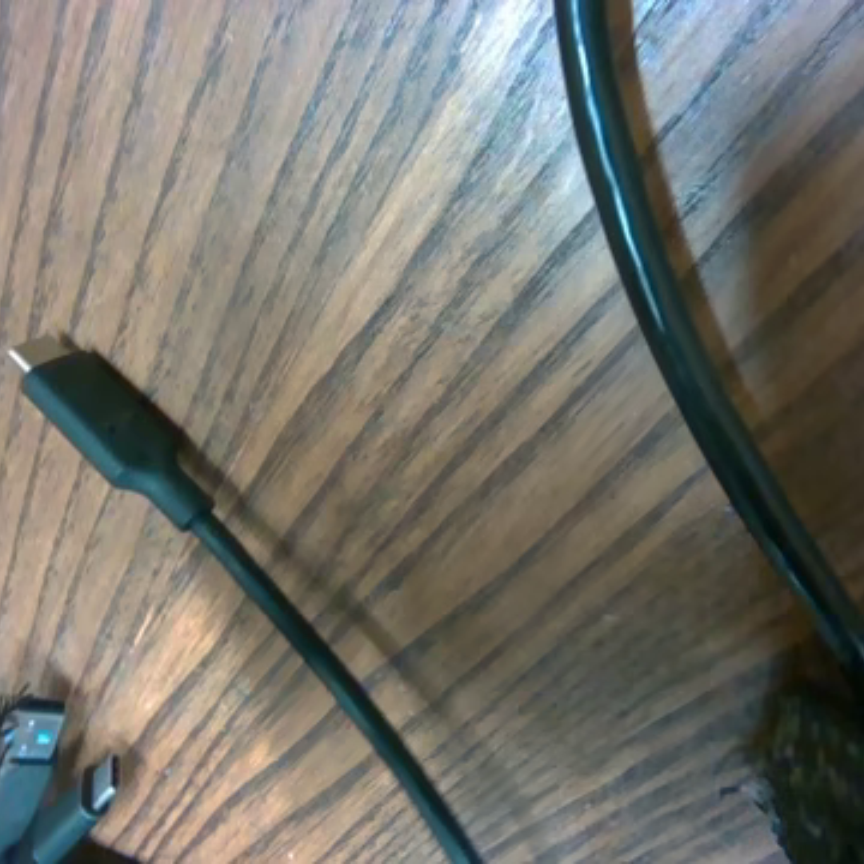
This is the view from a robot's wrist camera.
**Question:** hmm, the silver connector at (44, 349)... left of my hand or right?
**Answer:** Left.

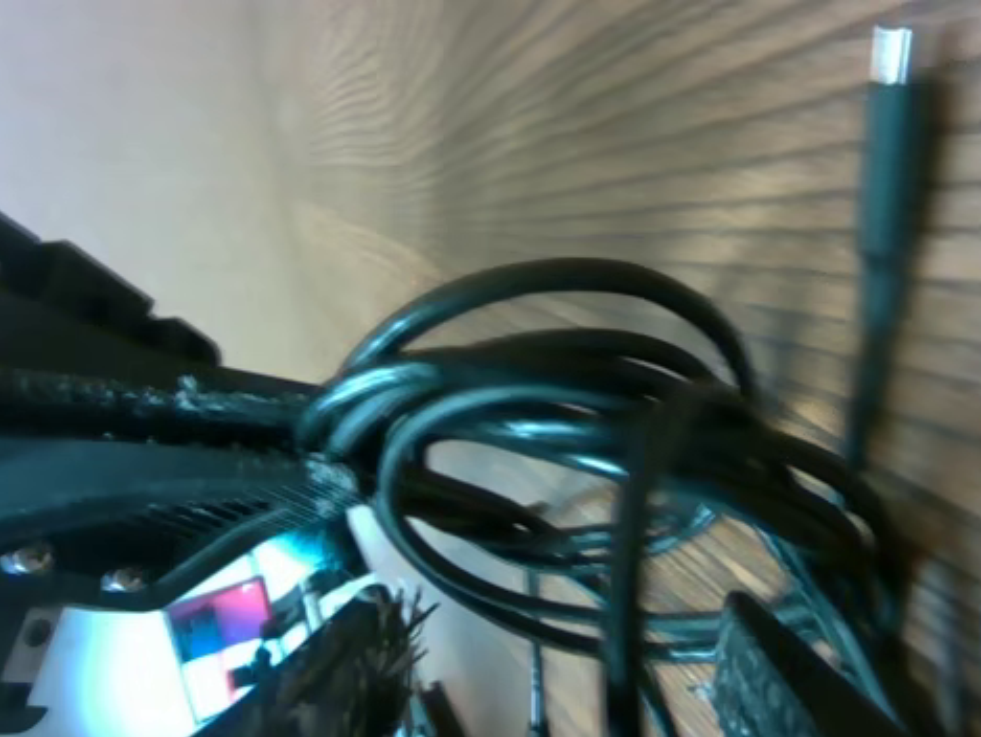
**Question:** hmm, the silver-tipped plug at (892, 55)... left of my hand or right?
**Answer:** Right.

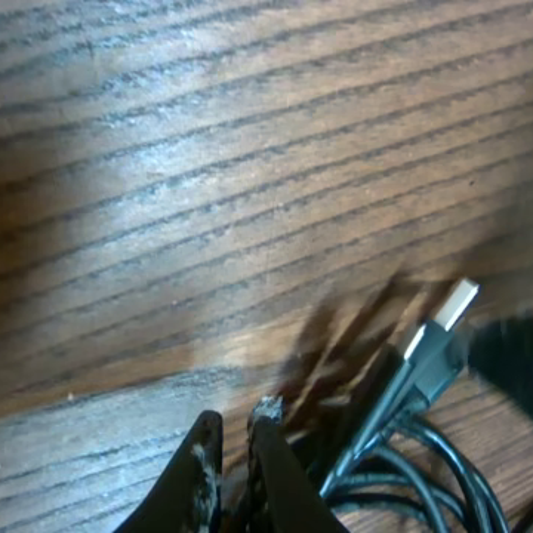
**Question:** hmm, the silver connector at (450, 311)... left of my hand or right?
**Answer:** Right.

